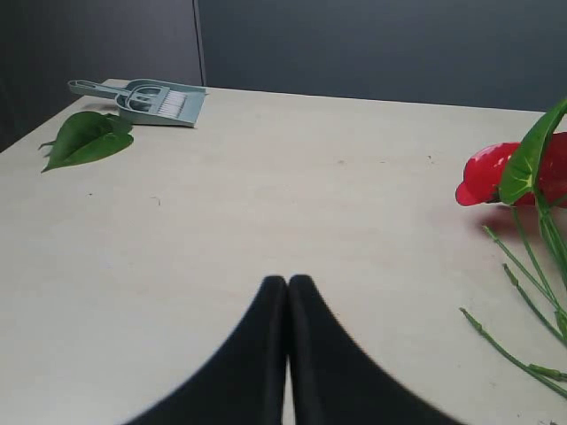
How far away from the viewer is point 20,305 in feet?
1.05

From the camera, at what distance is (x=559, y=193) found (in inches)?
15.09

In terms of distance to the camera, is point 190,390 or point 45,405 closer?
point 190,390

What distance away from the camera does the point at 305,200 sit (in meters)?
0.44

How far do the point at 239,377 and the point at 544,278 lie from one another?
35.5 centimetres

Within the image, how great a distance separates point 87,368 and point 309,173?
0.29m

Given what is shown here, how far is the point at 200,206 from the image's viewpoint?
16.83 inches

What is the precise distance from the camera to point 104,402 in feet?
0.86

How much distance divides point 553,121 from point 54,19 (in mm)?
1010

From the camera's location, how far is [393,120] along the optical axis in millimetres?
605

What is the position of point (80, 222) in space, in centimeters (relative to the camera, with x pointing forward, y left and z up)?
(40.2, 18.5, -2.7)

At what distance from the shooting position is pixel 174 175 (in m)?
0.47

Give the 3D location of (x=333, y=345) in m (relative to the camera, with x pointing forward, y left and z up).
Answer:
(0.081, -0.010, -0.028)

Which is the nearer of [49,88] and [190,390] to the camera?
[190,390]

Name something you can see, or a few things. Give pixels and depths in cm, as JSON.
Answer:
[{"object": "loose green leaf", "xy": [83, 140], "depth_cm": 50.3}]

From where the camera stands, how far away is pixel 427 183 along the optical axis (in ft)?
1.55

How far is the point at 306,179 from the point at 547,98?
614mm

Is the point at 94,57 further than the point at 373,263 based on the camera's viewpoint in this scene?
Yes
